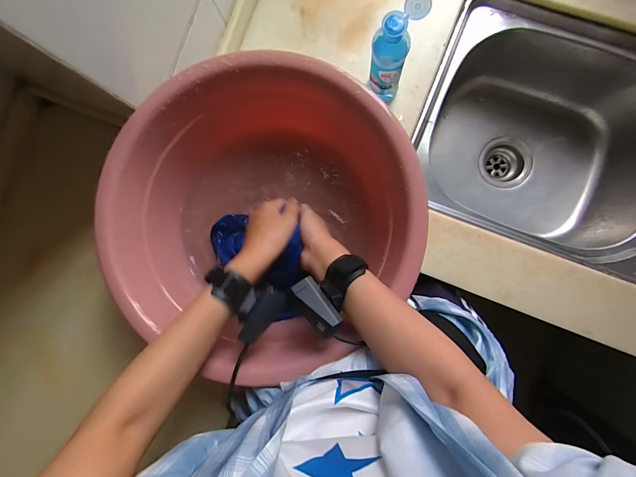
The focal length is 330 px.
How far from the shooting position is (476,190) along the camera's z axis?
759mm

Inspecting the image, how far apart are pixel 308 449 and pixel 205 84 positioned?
0.415 m

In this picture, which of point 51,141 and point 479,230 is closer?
point 479,230

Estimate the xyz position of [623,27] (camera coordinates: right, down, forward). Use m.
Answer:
(0.521, -0.360, 0.561)

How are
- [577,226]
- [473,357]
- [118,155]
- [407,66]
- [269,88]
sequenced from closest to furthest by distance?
[473,357], [118,155], [269,88], [407,66], [577,226]

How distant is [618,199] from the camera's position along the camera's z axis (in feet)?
2.181

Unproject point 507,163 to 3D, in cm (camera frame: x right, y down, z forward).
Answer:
(46.3, -18.4, 80.4)

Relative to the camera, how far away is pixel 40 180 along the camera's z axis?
0.613m

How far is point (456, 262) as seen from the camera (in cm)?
53.9

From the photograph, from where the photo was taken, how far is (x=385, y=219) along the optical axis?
0.454 m

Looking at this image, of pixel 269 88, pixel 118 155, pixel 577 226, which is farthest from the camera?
pixel 577 226

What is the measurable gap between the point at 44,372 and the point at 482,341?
75.1cm

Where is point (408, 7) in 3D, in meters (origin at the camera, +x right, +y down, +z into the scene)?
(0.107, -0.274, 0.391)

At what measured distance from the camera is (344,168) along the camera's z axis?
512mm

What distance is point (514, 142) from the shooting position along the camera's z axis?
30.41 inches

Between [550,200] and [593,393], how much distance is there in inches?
25.96

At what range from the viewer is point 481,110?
0.749 meters

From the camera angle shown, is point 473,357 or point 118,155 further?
point 118,155

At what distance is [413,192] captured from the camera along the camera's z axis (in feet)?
1.275

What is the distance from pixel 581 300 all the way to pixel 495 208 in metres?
0.276

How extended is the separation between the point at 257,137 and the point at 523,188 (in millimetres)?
623

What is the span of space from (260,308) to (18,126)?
59.6 cm

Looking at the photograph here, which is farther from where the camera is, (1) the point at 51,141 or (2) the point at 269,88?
(1) the point at 51,141
